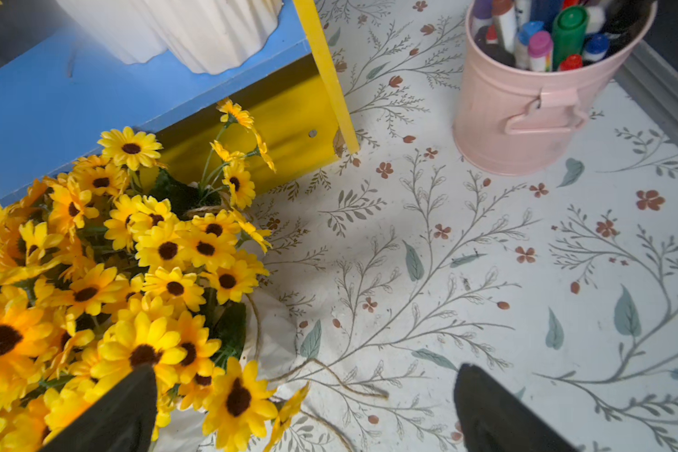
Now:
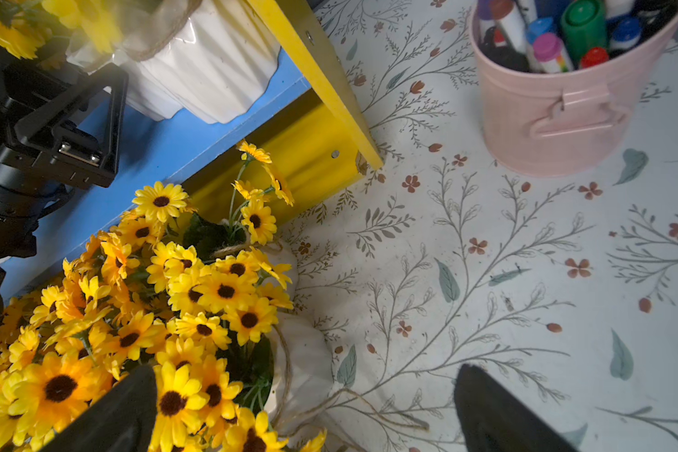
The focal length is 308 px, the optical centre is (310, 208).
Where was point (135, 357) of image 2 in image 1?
[95, 312]
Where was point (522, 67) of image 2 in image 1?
[511, 64]
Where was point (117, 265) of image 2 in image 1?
[71, 213]
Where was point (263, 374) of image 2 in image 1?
[229, 343]
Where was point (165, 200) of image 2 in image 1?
[136, 148]
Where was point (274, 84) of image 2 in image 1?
[273, 42]
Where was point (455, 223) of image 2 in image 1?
[423, 209]
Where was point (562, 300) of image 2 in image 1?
[511, 282]
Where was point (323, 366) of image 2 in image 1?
[289, 339]
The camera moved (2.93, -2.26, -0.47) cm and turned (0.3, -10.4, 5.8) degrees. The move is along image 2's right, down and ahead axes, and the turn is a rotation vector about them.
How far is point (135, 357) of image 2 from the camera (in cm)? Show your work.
Match in image 1: (95, 312)
Lens distortion: small, but non-square pixels can throw off triangulation
Depth by eye ≈ 19.2 cm
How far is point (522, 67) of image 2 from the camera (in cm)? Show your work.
Match in image 1: (511, 64)
Lens distortion: small, but non-square pixels can throw off triangulation
Depth by eye ≈ 17.4 cm
